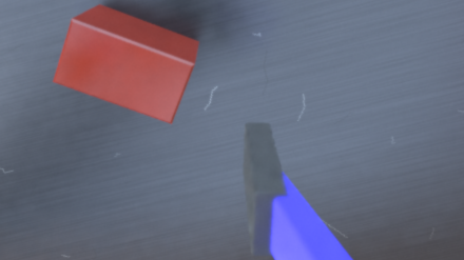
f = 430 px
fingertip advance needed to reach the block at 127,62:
5.0 cm
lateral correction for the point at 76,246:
left by 5.1 cm
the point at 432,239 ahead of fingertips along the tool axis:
9.0 cm
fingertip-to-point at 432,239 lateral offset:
right by 16.4 cm
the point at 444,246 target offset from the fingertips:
right by 17.2 cm, down by 11.8 cm, forward by 9.0 cm
